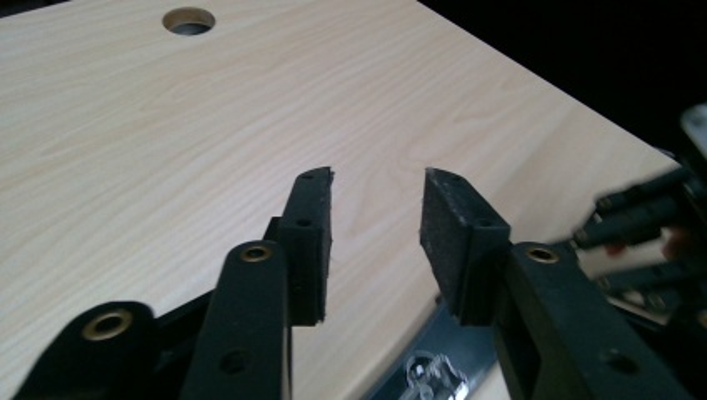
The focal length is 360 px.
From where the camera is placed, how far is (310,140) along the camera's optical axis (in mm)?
294

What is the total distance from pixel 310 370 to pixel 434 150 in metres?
0.20

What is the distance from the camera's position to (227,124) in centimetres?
29.1

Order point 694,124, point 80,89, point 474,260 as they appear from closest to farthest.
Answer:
point 474,260 < point 694,124 < point 80,89

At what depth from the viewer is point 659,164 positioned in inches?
13.70

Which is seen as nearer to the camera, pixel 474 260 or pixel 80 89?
pixel 474 260

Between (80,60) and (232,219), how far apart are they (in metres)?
0.21

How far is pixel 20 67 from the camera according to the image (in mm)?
289

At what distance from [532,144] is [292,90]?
0.742 ft

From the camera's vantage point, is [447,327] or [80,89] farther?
[80,89]

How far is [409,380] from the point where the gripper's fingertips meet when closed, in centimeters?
11.6

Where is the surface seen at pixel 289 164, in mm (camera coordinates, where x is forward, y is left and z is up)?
(278, 49, 28)

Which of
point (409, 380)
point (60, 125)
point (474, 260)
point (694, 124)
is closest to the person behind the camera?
point (474, 260)

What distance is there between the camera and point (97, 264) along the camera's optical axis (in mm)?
215

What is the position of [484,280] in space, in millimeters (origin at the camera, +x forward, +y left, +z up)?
(80, -29, -18)

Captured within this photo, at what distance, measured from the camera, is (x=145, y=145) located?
0.27m

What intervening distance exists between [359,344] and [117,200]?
0.18 metres

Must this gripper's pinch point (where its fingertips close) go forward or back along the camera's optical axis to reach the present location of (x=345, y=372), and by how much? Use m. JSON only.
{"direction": "forward", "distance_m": 0.092}

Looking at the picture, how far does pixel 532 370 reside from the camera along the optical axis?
0.07 meters

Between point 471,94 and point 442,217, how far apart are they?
30.7 centimetres

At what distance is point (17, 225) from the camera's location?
22.0 cm

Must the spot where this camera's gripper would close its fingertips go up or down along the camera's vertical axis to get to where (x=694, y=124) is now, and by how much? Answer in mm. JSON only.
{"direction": "up", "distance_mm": 33}

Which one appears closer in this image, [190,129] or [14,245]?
[14,245]

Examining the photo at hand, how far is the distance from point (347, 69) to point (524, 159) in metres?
0.18

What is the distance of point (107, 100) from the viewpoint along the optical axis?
0.935ft

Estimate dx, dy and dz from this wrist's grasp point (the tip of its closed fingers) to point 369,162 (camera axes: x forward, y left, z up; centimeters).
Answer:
(17.9, -0.3, 3.2)

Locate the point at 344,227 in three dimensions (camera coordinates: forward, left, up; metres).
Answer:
(0.254, 0.006, -0.019)
